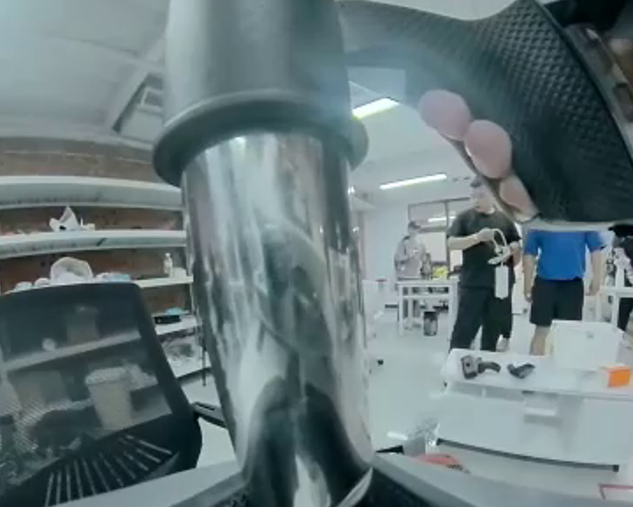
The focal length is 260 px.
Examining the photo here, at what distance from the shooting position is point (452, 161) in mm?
4887

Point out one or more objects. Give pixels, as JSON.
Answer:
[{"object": "grey collar", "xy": [259, 117]}, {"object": "chrome vacuum wand", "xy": [287, 340]}]

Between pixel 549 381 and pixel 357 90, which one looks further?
pixel 357 90

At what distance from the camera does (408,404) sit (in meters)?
1.81

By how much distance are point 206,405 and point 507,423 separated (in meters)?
1.48

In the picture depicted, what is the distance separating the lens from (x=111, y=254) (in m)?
2.49

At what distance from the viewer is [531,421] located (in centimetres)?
96.3

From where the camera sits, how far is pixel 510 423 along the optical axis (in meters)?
1.02

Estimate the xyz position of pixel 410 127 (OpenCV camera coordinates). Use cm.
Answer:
(137.6, -193.6, 392.7)

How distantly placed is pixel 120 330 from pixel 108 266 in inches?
100.96

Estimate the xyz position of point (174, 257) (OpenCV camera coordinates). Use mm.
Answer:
(-1721, -7, 3094)

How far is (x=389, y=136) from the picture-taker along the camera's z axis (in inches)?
167.18

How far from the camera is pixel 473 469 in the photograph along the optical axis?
3.169 feet

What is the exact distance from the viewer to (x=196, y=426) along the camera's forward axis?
526mm

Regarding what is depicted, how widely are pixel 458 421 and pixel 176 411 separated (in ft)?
4.77

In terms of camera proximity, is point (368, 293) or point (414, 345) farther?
point (414, 345)

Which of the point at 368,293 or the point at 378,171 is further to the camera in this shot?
the point at 378,171

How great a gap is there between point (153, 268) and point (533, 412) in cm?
361.0
